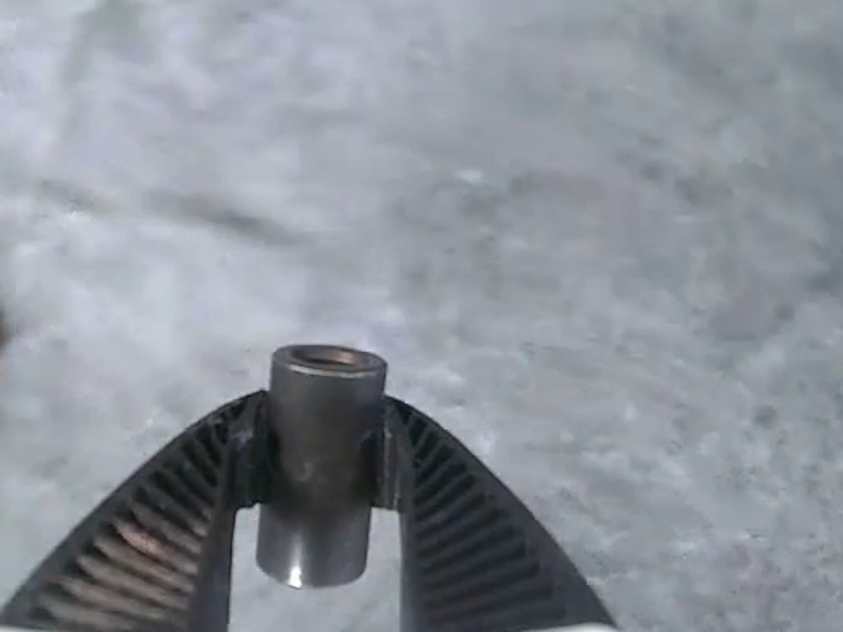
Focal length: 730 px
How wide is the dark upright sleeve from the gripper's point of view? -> The dark upright sleeve has a width of 19 mm.
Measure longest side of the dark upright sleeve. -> In the real world, the longest dimension of the dark upright sleeve is about 40 mm.
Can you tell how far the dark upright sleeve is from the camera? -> From the viewpoint of this photo, the dark upright sleeve is 117 mm away.
